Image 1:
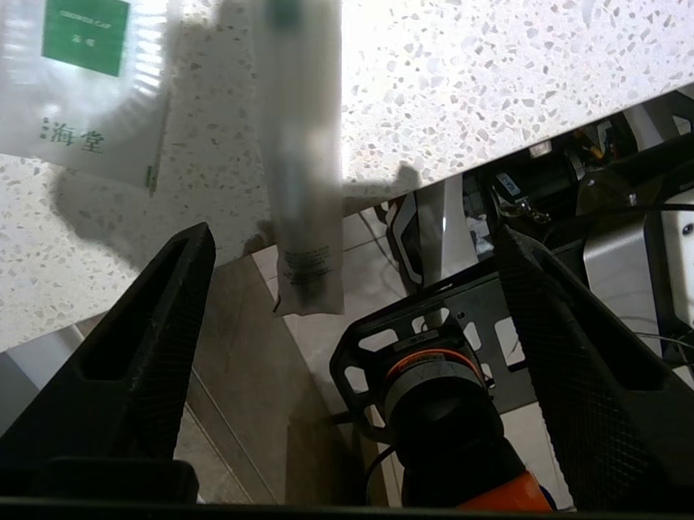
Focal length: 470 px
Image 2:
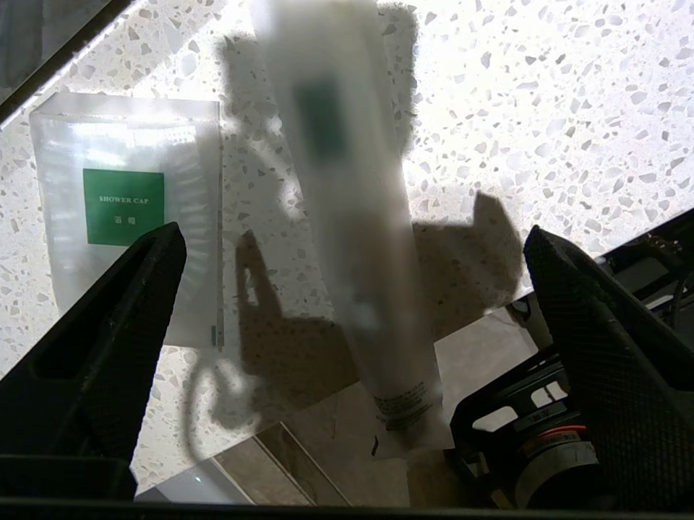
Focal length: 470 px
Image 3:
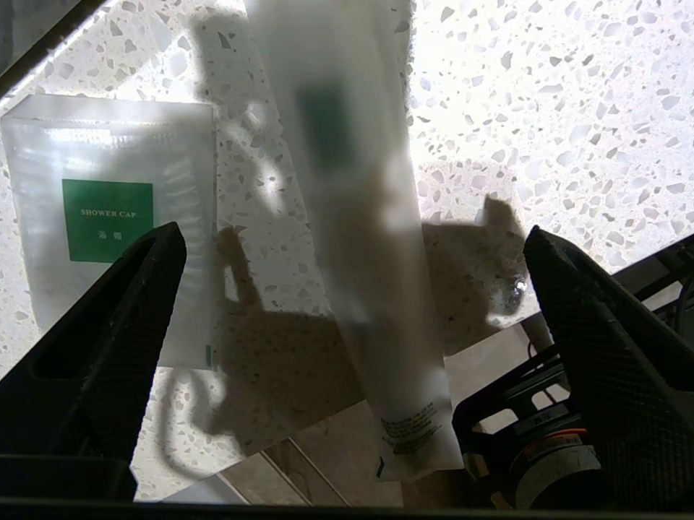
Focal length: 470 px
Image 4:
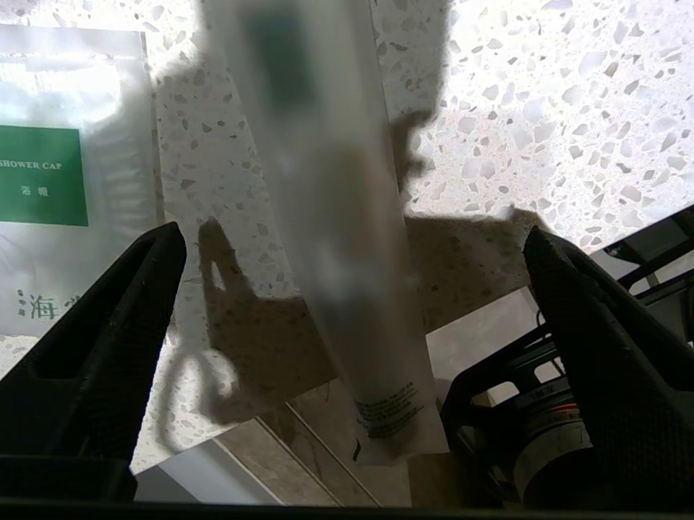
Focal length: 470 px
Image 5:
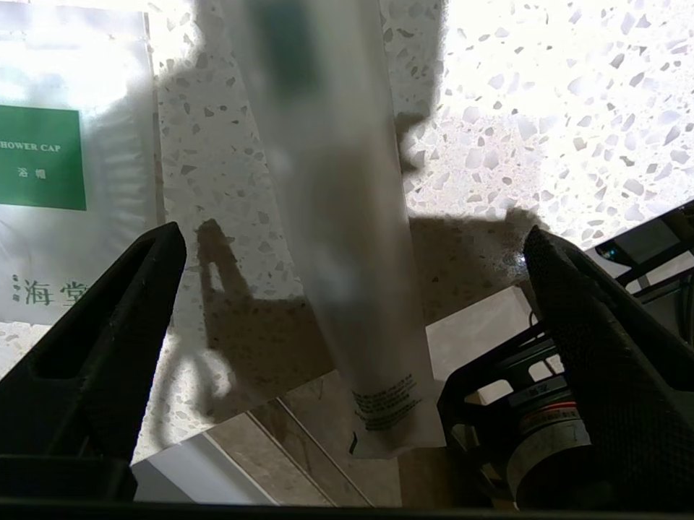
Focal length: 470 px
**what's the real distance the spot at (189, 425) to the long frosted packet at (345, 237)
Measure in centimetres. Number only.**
10.7

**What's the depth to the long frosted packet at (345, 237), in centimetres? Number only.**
14.2

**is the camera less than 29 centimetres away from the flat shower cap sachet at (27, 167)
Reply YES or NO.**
YES

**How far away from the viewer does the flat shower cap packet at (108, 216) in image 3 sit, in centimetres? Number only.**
15.3

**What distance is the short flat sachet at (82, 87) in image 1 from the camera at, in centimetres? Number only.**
18.3

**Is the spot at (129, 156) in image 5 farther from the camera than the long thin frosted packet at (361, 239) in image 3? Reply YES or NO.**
NO

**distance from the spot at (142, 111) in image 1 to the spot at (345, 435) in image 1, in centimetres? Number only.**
138.2

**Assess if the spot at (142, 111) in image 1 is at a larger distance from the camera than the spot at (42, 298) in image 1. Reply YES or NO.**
NO

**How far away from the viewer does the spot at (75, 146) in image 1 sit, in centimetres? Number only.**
18.9

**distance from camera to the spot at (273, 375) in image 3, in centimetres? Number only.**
18.9

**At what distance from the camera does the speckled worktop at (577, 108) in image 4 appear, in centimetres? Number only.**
13.1

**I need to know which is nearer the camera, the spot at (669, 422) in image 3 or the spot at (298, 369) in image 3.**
spot at (669, 422) in image 3

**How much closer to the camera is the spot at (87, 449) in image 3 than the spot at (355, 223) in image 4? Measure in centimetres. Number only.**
6.3

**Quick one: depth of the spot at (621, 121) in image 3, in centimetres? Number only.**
15.3

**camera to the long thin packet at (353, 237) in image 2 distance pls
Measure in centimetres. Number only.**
17.3

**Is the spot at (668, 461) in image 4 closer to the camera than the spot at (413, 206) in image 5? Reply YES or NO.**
YES

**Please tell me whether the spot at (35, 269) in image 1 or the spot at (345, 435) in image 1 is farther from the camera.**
spot at (345, 435) in image 1

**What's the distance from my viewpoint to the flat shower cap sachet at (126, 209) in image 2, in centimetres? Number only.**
16.9

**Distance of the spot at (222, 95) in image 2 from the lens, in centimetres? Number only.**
16.3

